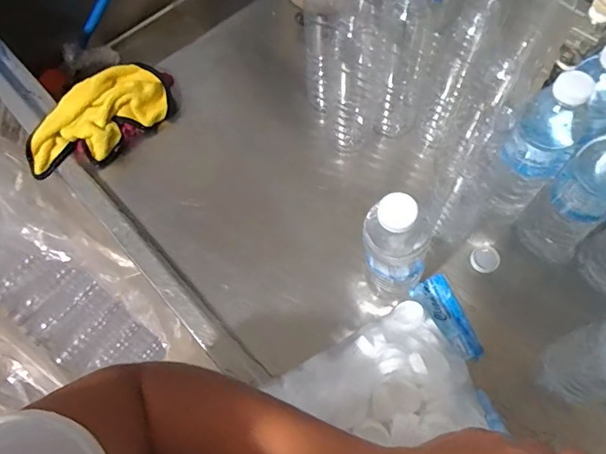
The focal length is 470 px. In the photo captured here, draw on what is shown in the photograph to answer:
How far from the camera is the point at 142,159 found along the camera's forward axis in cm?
64.1

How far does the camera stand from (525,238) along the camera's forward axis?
55.9cm

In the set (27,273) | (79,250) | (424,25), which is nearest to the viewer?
(424,25)

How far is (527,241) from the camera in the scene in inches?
21.98

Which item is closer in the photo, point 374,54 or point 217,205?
point 374,54

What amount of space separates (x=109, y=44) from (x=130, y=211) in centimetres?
73.6

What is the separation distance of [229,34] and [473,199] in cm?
46.1

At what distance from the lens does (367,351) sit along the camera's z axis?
457 millimetres

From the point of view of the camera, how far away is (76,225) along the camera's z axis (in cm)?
75.3

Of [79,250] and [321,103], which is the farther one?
[79,250]

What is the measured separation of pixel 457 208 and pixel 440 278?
0.084 m

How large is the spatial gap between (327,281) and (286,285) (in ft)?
0.163

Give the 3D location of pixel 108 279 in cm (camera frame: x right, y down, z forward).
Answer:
(-36.5, 9.8, 86.8)

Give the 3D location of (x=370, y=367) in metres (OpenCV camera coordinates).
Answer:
(0.064, 0.132, 0.439)

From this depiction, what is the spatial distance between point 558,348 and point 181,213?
456 mm

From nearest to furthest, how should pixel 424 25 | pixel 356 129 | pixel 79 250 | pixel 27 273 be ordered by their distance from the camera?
1. pixel 424 25
2. pixel 356 129
3. pixel 79 250
4. pixel 27 273

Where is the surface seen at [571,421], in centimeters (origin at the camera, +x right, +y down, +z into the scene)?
(28.0, 20.3, 48.8)

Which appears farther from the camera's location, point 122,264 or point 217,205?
point 122,264

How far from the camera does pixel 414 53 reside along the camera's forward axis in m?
0.562

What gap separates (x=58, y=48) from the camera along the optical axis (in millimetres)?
1245

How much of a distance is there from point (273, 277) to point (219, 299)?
70 millimetres

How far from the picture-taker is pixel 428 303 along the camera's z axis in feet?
1.759

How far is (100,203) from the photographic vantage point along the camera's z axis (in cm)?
61.9
